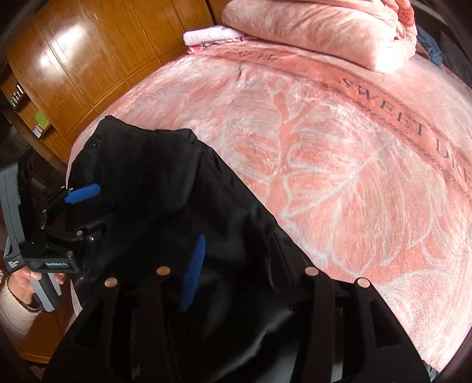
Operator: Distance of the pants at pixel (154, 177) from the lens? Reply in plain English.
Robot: Roughly 6.9 inches from the viewpoint.
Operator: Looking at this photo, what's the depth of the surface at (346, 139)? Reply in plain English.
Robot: Roughly 7.4 inches.
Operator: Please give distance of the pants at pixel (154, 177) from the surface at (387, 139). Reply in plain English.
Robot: Best guess: 11.7 inches.
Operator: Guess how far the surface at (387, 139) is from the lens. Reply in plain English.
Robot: The surface at (387, 139) sits about 6.8 inches away.
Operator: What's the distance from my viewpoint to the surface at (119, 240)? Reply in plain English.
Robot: Roughly 6.3 inches from the viewpoint.
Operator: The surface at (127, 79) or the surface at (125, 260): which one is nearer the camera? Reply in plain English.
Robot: The surface at (125, 260) is closer to the camera.
